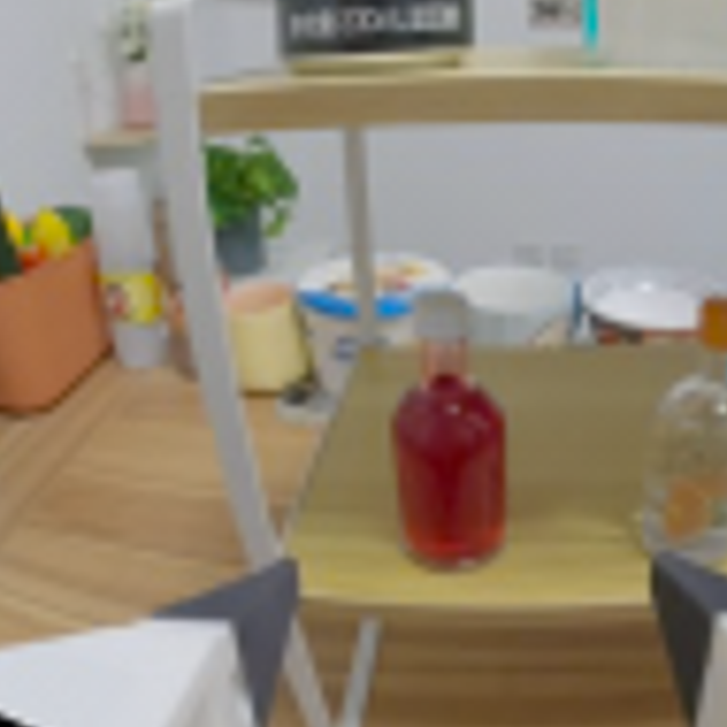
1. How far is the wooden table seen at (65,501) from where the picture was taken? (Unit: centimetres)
52.9
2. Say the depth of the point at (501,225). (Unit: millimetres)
1997
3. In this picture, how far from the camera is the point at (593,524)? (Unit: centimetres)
24.6
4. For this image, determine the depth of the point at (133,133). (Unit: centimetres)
126.8
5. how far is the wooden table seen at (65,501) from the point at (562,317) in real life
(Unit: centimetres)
47.4
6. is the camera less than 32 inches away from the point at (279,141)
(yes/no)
no
